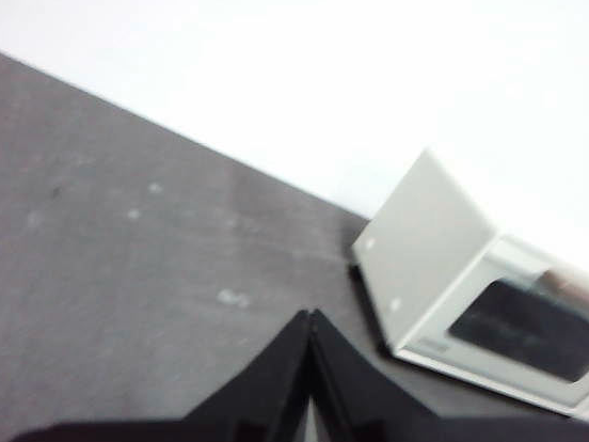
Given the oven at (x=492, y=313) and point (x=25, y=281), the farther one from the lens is the oven at (x=492, y=313).
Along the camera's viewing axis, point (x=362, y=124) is 77.6 centimeters out.
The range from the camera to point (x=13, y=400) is 30.1 centimeters.
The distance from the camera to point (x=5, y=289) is 36.2 centimeters.
